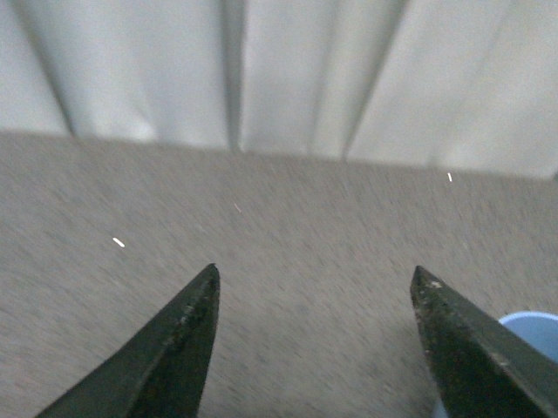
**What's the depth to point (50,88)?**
13.8 inches.

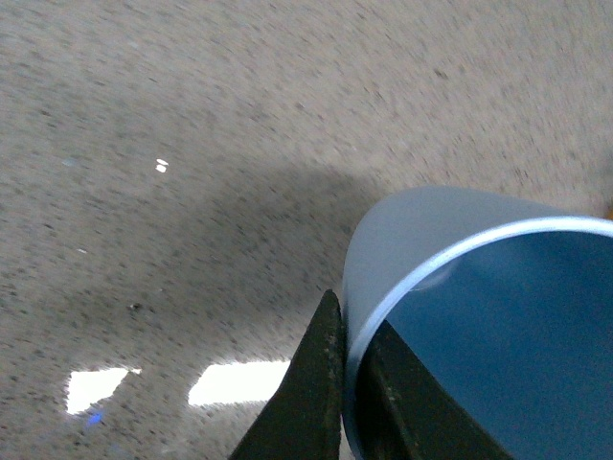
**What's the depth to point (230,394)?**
7.6 inches.

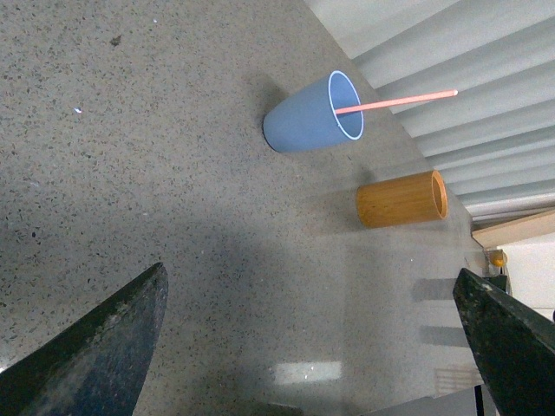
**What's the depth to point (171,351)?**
11.0 inches.

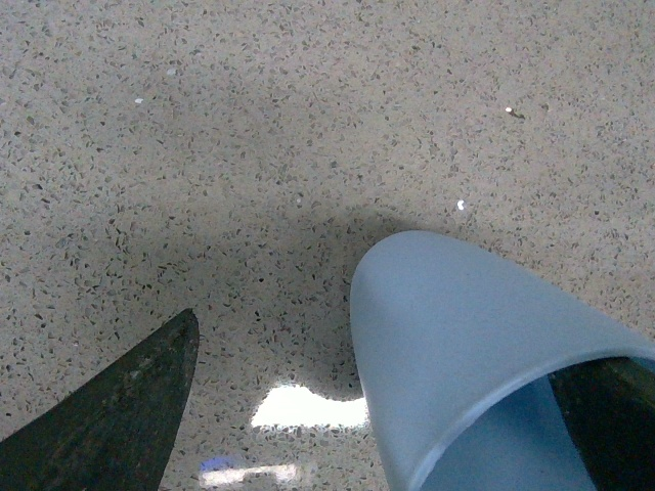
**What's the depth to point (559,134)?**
9.0 inches.

